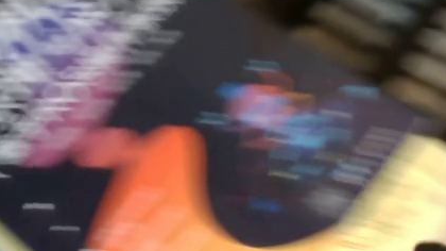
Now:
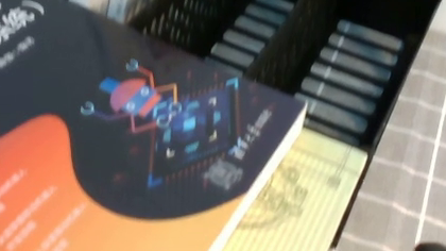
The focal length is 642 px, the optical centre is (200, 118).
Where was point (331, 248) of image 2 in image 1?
hidden
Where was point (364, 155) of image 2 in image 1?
out of view
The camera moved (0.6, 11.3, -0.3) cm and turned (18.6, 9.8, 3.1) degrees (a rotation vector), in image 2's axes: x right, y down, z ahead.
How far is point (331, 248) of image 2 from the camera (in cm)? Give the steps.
In image 1: hidden, so can't triangulate
Depth ≈ 42.6 cm
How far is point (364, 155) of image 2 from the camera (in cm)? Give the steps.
In image 1: out of view, so can't triangulate
Depth ≈ 33.8 cm
